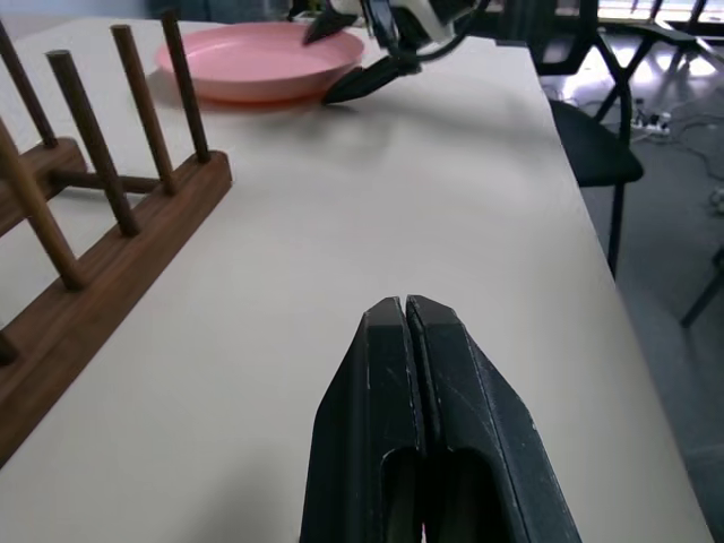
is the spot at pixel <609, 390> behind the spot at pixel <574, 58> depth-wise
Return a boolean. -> False
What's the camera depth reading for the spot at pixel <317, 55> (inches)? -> The camera is 18.0 inches from the spot at pixel <317, 55>.
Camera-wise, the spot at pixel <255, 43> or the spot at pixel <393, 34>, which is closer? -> The spot at pixel <393, 34> is nearer.
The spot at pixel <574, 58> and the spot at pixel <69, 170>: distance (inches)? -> Looks like 51.7 inches.
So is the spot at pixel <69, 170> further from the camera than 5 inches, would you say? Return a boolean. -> True
